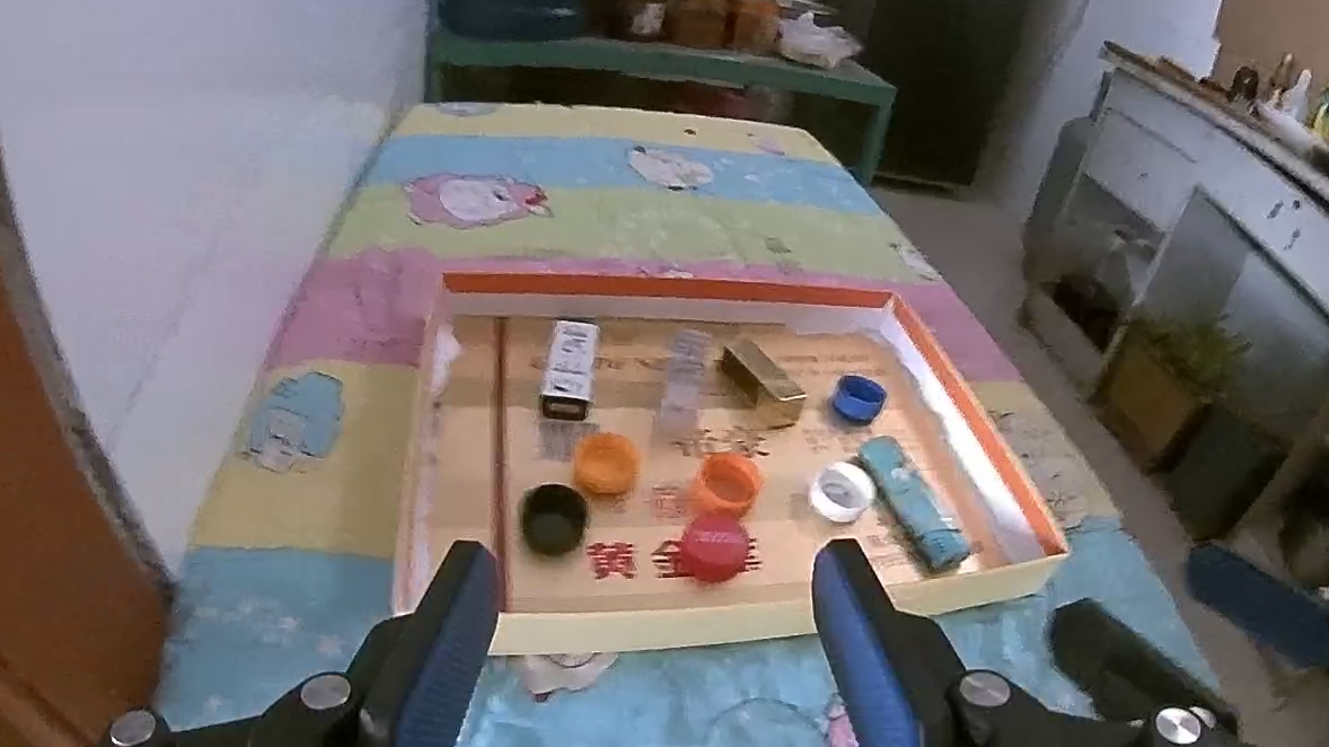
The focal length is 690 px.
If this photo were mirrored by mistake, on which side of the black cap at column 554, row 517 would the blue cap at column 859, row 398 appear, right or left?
left

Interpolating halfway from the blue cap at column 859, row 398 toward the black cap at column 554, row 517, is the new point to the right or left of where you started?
left

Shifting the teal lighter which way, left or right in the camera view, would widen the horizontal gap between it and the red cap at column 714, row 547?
right

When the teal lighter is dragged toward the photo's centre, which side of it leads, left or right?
left

